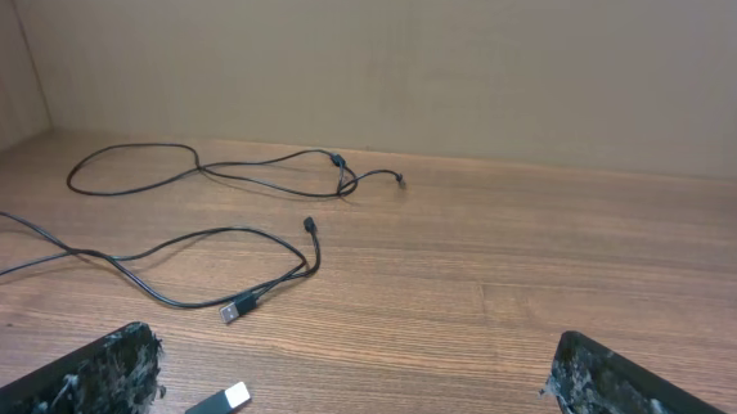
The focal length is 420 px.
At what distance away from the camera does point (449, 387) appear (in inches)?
11.20

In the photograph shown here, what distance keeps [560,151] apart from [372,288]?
0.394m

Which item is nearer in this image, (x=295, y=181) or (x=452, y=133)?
(x=295, y=181)

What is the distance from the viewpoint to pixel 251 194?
489 mm

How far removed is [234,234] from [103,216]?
147 mm

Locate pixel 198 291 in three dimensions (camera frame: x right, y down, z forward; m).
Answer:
(-0.143, 0.071, 0.347)

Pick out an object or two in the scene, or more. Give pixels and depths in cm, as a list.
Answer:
- silvery plug [227,399]: 26.2 cm

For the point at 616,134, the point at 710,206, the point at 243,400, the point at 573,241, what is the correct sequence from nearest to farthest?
1. the point at 243,400
2. the point at 573,241
3. the point at 710,206
4. the point at 616,134

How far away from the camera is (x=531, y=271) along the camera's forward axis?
1.302 ft

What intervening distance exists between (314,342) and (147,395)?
22.6 centimetres

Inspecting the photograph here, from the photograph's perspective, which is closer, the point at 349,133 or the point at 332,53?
the point at 332,53

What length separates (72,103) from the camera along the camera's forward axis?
0.622m

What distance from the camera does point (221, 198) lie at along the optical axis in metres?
0.480

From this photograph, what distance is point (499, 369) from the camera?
0.300 metres

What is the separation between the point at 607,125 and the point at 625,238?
0.651ft

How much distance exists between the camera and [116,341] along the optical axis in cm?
8.0

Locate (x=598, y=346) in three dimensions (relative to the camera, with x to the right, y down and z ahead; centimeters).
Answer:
(4.6, 2.8, 8.3)

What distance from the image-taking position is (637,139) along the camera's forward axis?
1.924 feet
